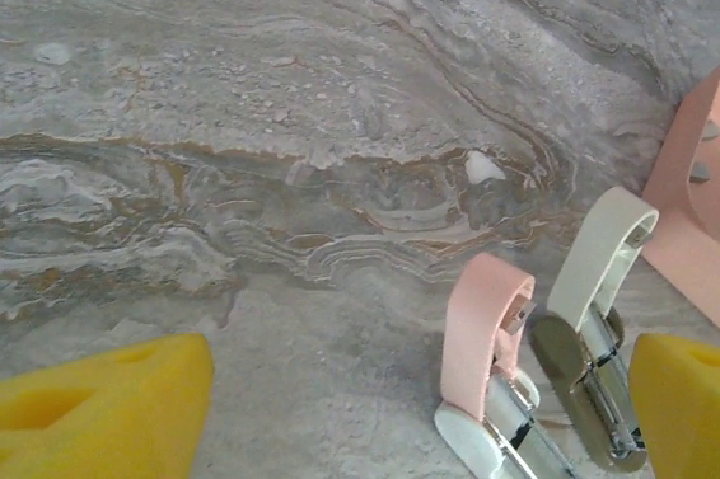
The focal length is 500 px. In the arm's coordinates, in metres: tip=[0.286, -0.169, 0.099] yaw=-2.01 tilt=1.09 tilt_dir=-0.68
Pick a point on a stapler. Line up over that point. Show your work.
Stapler: pixel (578, 336)
Going straight down, the gripper lands at: (309, 420)
Gap right in the image ≈ 0.092 m
Gap up in the image ≈ 0.031 m
Image right, in the arm's axes = (cos(yaw), sin(yaw)) = (cos(-2.01), sin(-2.01)) = (-0.425, -0.905)
Image up, in the arm's axes = (-sin(yaw), cos(yaw)) = (0.905, -0.425)
Move = gap right × image right + gap up × image up = 0.092 × (-0.425, -0.905) + 0.031 × (0.905, -0.425) = (-0.011, -0.096) m
Goal = tip + move = (0.286, -0.169) + (-0.011, -0.096) = (0.275, -0.265) m
Length of the move = √((-0.011)² + (-0.096)²) = 0.097 m
Lined up to begin with (within 0.02 m)? 0.097 ≥ 0.02, so no
